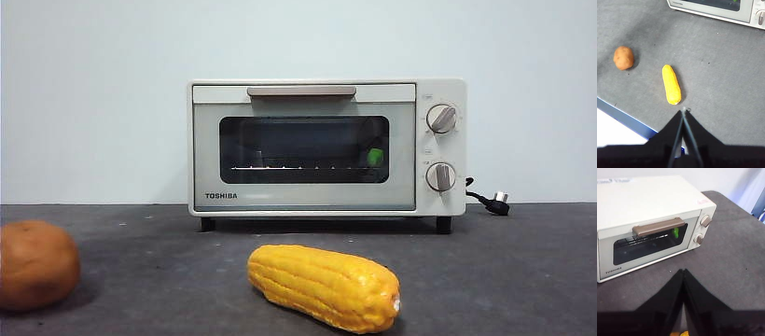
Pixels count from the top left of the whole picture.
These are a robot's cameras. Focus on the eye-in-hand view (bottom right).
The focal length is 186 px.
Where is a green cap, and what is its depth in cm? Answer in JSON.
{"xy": [677, 232], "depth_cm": 55.8}
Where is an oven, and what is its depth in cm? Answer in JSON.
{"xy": [643, 217], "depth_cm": 43.0}
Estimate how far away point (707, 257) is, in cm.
68.3
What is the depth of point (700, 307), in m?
0.080
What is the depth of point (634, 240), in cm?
45.6
